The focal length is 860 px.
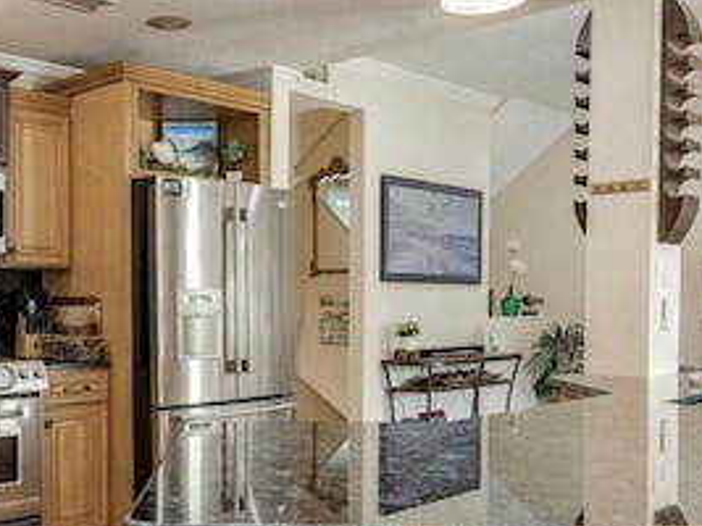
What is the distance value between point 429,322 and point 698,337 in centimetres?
214

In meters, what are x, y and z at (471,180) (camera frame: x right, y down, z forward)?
(0.82, -0.57, 6.32)

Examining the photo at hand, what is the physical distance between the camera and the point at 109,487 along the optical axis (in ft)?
13.1

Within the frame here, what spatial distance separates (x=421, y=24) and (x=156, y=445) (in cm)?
231

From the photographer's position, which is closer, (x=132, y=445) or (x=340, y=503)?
(x=340, y=503)

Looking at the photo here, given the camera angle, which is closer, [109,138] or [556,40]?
[109,138]

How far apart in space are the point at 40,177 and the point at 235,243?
1.03 metres

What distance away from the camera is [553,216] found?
24.3 ft

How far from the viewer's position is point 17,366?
3565mm

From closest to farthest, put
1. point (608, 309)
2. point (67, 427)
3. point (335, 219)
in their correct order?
point (608, 309) < point (67, 427) < point (335, 219)

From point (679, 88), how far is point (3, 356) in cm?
326

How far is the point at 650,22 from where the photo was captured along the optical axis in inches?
127

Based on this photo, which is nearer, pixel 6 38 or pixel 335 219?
pixel 6 38

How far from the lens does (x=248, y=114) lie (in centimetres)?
468

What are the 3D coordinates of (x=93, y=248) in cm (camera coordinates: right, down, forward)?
(-129, -7, 416)

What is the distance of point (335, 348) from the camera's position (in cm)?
608

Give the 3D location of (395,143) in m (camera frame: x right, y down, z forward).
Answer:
(0.25, -0.75, 5.63)

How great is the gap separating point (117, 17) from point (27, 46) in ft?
2.09

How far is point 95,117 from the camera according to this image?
4173 millimetres

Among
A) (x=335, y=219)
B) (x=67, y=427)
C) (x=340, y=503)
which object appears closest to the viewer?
(x=340, y=503)

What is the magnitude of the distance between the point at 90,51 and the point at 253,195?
1085mm

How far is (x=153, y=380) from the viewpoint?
3.91 meters

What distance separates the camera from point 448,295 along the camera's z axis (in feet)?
20.0
